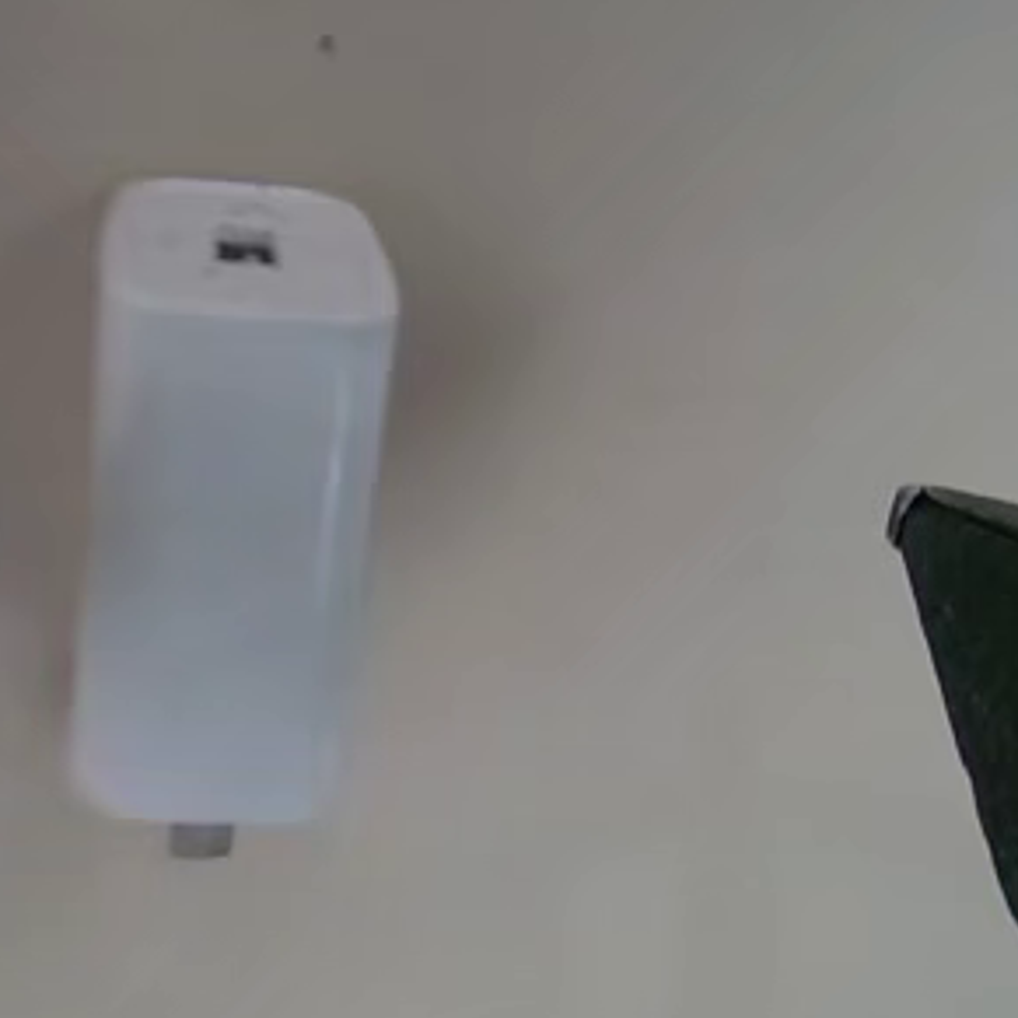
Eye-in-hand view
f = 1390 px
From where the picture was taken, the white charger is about 0.11 meters away.
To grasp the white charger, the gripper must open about 0.02 meters.
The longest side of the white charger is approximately 0.06 meters.
